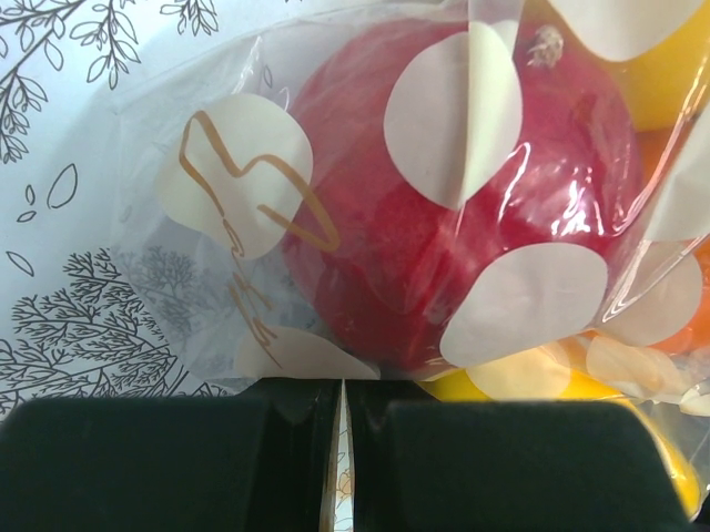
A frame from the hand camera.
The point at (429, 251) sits seventy-four millimetres from the camera.
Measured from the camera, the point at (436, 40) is sixty-seven millimetres away.
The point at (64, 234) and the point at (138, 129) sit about thirty-one millimetres from each other.
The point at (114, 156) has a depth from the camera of one hundred millimetres.
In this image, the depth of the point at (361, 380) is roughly ninety-one millimetres.
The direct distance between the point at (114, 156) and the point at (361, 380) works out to seventy-six millimetres.
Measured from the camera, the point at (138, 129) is one hundred millimetres away.
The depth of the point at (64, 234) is one hundred two millimetres.
